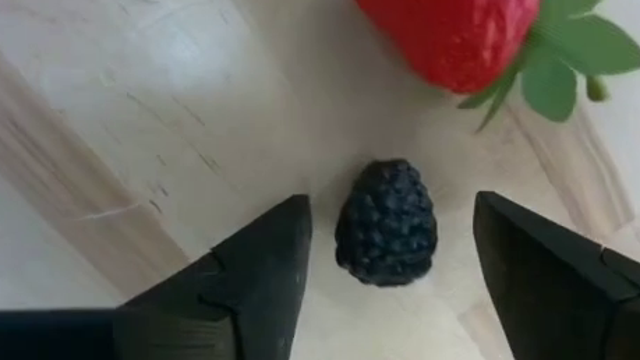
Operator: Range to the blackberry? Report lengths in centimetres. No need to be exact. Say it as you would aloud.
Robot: Ten centimetres.
